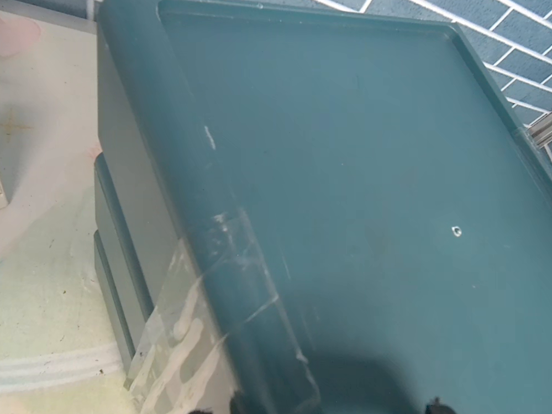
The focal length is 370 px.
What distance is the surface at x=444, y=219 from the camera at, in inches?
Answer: About 5.2 inches from the camera.
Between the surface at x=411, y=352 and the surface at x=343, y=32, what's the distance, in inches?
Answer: I get 4.8 inches.
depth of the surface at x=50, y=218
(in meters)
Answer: Roughly 0.302 meters from the viewpoint.
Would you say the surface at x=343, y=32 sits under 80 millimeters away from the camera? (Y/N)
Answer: N
